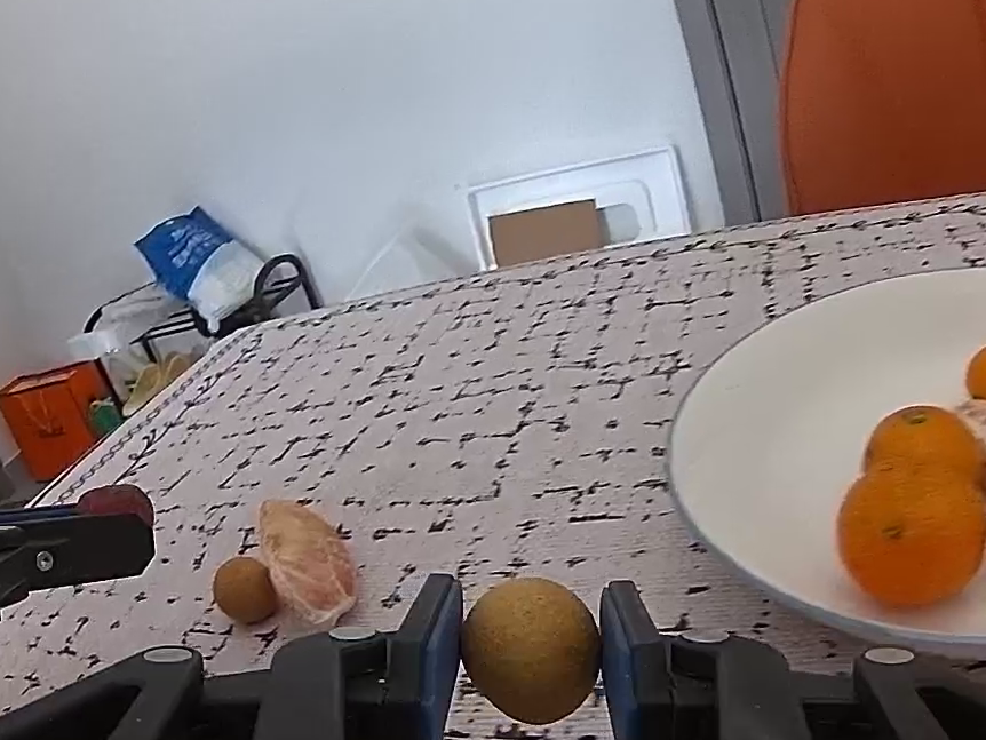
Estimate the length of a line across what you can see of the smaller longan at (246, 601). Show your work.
True size ≈ 2.7 cm
Opposite edges: (230, 559), (256, 626)
Size in the image = √((256 - 230)² + (626 - 559)²) = 72 px
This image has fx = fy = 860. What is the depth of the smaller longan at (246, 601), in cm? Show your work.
Distance = focal length × true size / size in the image = 860 × 2.7 / 72 = 32.2 cm
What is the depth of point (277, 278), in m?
1.99
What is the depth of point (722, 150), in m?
1.67
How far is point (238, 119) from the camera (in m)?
1.89
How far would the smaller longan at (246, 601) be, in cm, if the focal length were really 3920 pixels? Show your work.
Distance = focal length × true size / size in the image = 3920 × 2.7 / 72 = 147.0 cm
